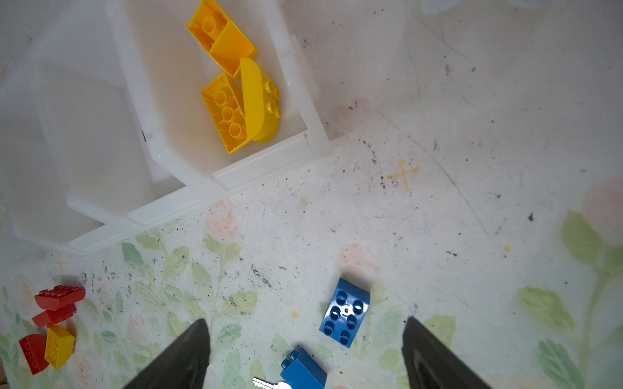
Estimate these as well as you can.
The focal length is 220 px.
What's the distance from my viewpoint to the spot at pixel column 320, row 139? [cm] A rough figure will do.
17 centimeters
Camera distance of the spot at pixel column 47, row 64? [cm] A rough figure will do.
21 centimeters
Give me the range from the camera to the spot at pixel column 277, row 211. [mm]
230 millimeters
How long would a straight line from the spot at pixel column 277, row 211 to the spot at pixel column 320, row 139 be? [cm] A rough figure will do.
9 centimeters
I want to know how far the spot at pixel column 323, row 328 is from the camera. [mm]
203 millimeters
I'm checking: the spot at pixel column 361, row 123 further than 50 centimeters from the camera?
no
